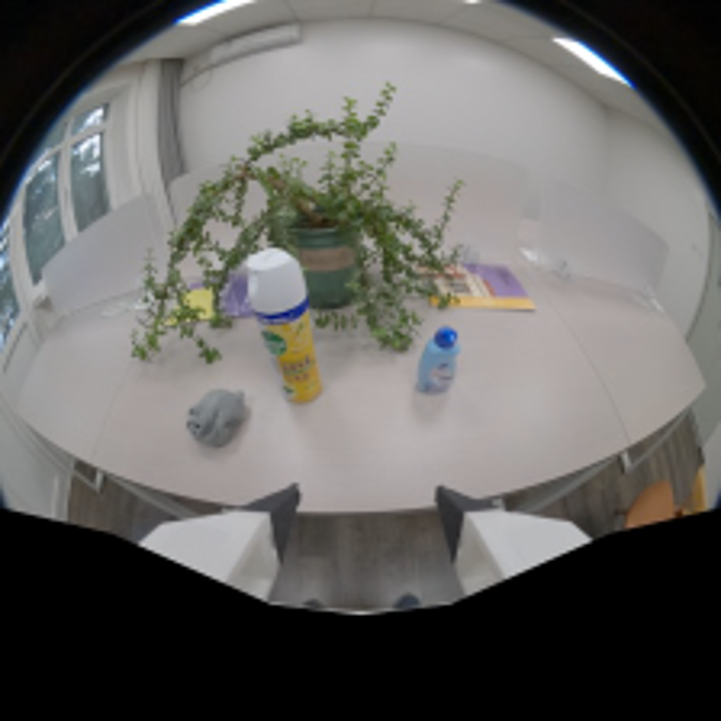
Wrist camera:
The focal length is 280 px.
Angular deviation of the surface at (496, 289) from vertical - 88 degrees
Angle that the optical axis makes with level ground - 47 degrees
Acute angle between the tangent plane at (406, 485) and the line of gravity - 90 degrees
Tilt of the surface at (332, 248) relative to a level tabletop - 84 degrees
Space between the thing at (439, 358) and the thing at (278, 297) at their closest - 13.4cm
